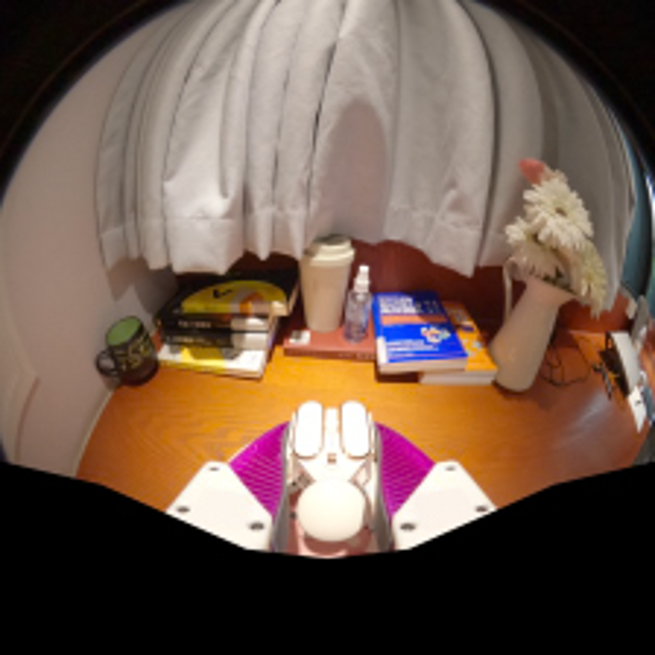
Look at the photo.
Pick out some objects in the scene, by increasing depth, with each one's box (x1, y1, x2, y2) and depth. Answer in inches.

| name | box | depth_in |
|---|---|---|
| dark green mug | [96, 316, 158, 386] | 12.9 |
| white vase | [488, 269, 576, 392] | 14.0 |
| white travel cup | [301, 234, 354, 333] | 15.1 |
| yellow book | [421, 301, 497, 386] | 15.3 |
| yellow book | [158, 342, 269, 377] | 15.8 |
| clear spray bottle | [345, 266, 371, 342] | 16.1 |
| black book | [161, 328, 272, 351] | 16.2 |
| blue book | [371, 292, 468, 371] | 17.2 |
| yellow book | [178, 269, 298, 316] | 17.5 |
| red book | [284, 307, 377, 363] | 17.9 |

